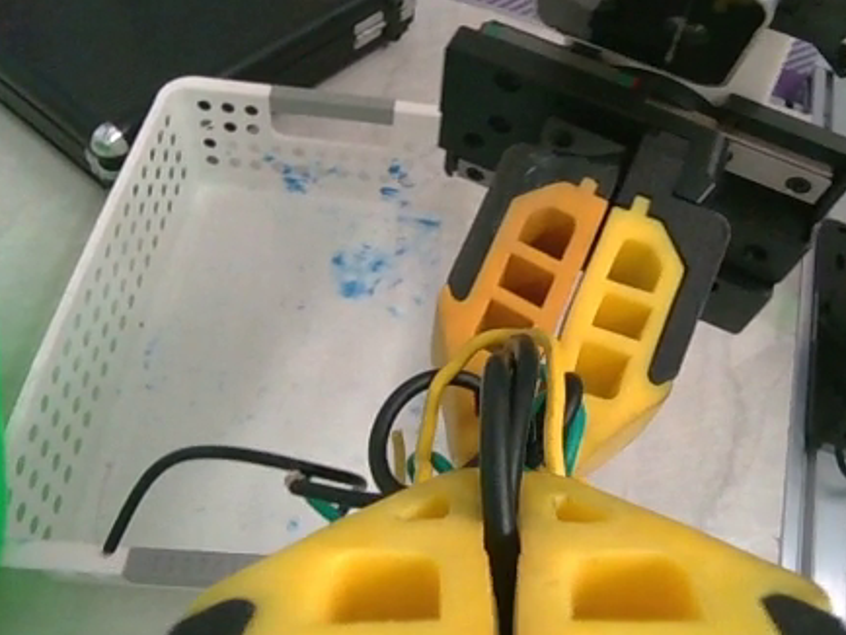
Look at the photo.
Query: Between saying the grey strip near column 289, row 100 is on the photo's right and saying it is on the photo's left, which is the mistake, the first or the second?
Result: the first
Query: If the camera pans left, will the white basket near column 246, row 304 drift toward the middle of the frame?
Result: yes
